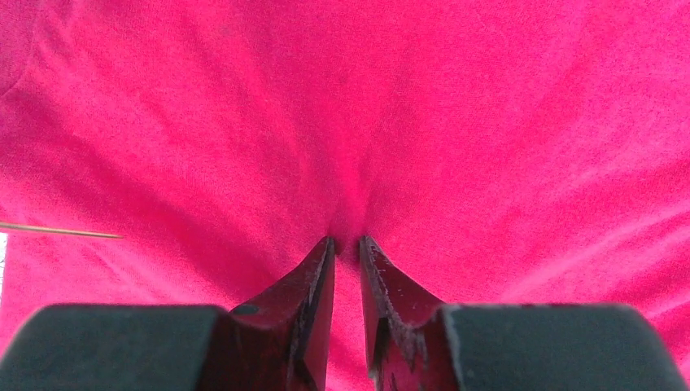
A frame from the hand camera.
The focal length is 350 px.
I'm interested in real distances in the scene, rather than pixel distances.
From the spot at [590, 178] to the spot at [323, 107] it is 0.108 m.
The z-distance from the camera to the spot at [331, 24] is 0.121 m.
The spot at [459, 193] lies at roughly 0.140 m from the camera.
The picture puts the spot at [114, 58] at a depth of 0.123 m.
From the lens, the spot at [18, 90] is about 0.130 m away.
